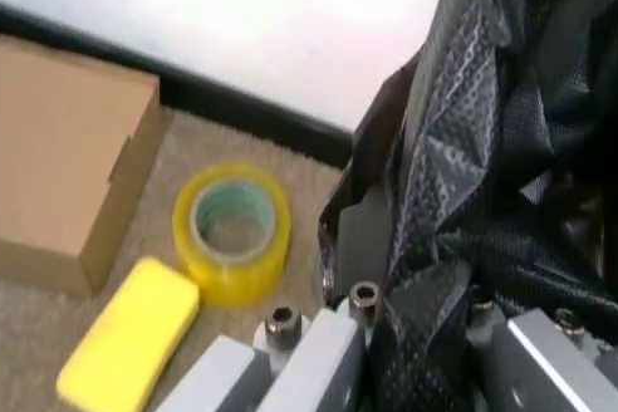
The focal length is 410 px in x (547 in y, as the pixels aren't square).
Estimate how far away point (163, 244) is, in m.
0.439
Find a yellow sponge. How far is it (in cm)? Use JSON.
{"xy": [107, 379], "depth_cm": 33.4}
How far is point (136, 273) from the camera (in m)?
0.386
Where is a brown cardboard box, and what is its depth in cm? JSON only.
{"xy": [63, 128], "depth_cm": 40.9}
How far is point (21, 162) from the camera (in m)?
0.377
